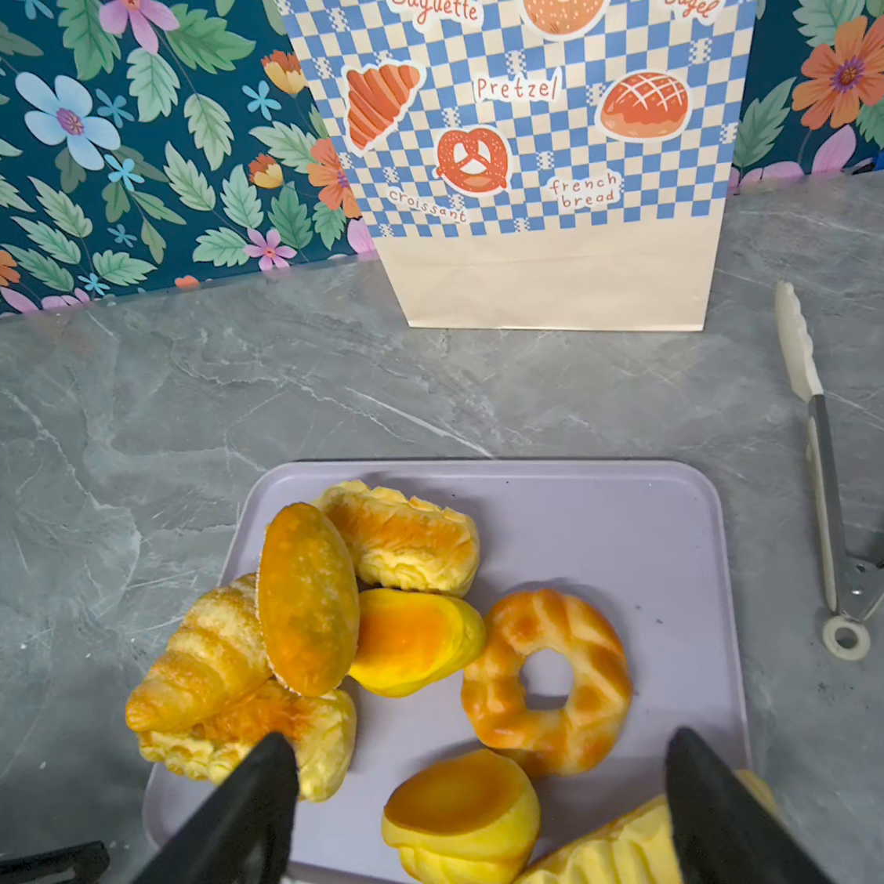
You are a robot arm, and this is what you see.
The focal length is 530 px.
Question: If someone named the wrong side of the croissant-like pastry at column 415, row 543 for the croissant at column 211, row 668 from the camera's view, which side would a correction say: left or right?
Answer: left

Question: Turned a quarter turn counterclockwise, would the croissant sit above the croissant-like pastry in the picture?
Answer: no

